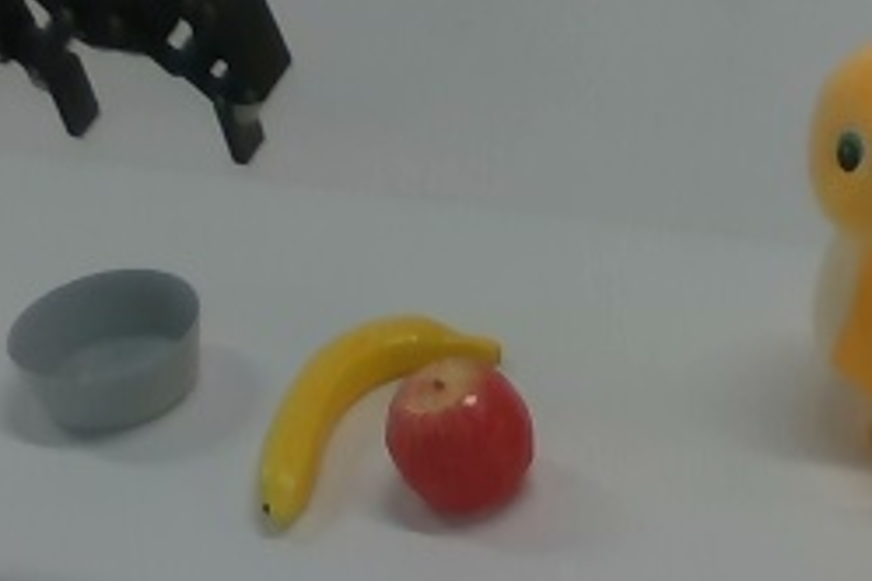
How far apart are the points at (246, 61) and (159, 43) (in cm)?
4.1
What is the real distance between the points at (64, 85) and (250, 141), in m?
0.10
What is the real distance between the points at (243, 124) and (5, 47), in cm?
12.1
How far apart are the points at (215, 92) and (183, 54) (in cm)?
2.3
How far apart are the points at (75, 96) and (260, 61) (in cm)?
11.6
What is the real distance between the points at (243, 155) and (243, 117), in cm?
2.3
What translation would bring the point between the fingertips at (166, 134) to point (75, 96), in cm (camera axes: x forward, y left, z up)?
0.3, 4.4, 1.9
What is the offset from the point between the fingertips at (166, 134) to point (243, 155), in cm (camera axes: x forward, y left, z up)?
-3.0, -3.9, -1.2
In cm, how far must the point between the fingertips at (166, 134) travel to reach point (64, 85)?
5.3
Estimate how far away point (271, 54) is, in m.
0.94
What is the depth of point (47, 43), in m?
0.96
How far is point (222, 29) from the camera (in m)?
0.92
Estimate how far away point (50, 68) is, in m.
0.98
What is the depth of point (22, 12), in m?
1.00
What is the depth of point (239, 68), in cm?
92.9
